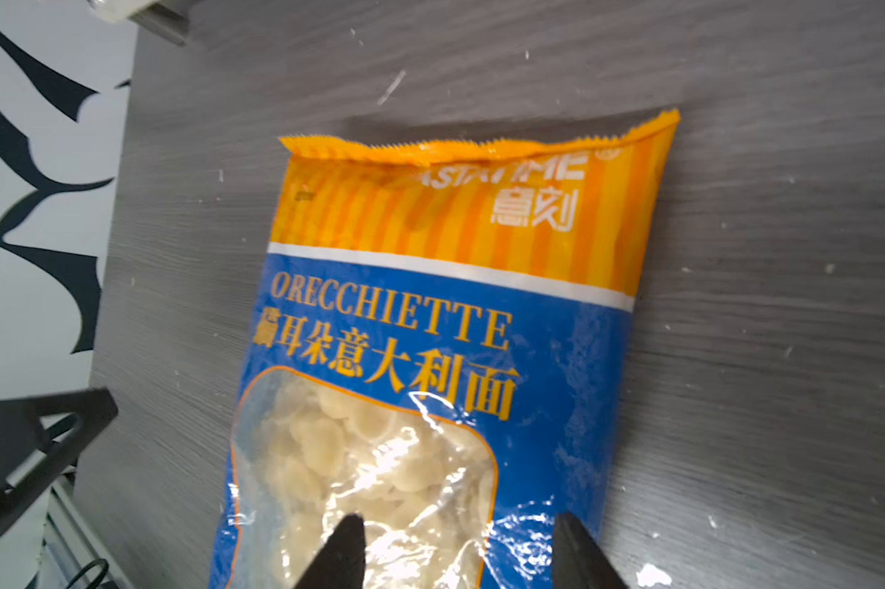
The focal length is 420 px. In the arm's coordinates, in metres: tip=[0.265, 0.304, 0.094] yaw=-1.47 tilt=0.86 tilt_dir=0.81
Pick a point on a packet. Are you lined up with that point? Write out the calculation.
Packet: pixel (442, 315)
Going straight down, the gripper lands at: (541, 485)
Error right in the picture ≈ -0.028 m
Error up in the picture ≈ 0.049 m
Picture right, in the arm's axes = (cos(yaw), sin(yaw)) = (cos(-1.47), sin(-1.47)) = (0.101, -0.995)
Picture up, in the arm's axes = (-sin(yaw), cos(yaw)) = (0.995, 0.101)
Move = error right * picture right + error up * picture up = -0.028 * (0.101, -0.995) + 0.049 * (0.995, 0.101) = (0.046, 0.033) m
Goal = tip + move = (0.265, 0.304) + (0.046, 0.033) = (0.311, 0.337) m
Length of the move = sqrt(0.046^2 + 0.033^2) = 0.057 m
Lined up (within 0.02 m)? 0.057 >= 0.02, so no
